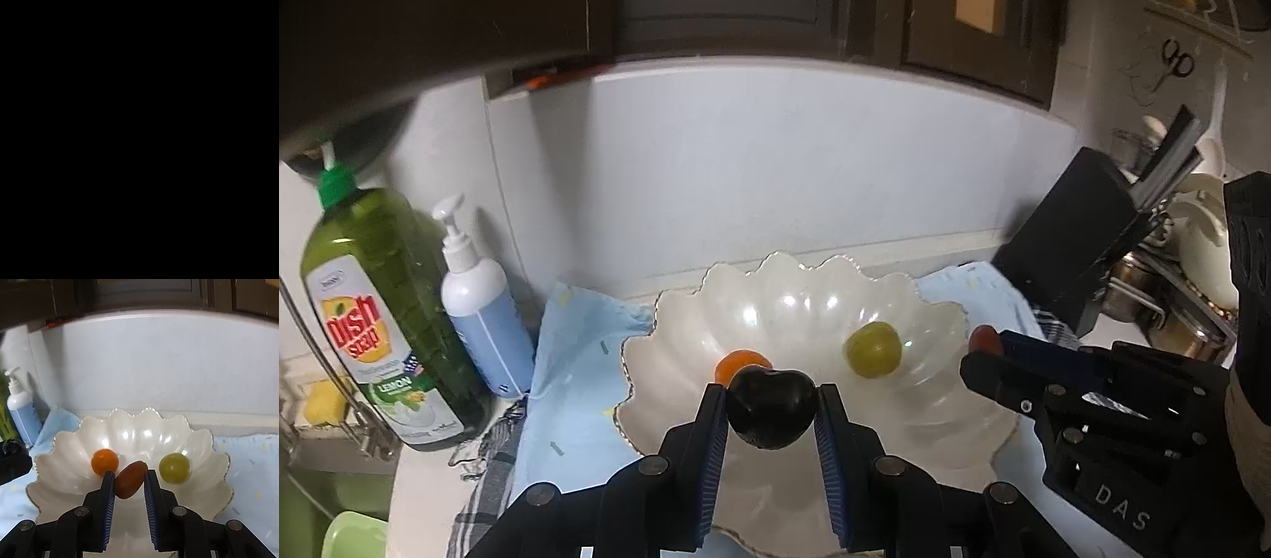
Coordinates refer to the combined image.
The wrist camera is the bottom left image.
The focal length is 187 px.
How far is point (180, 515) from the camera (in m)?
0.070
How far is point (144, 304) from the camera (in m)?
0.355
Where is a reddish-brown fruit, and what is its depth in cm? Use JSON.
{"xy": [131, 479], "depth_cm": 11.8}
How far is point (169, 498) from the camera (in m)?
0.091
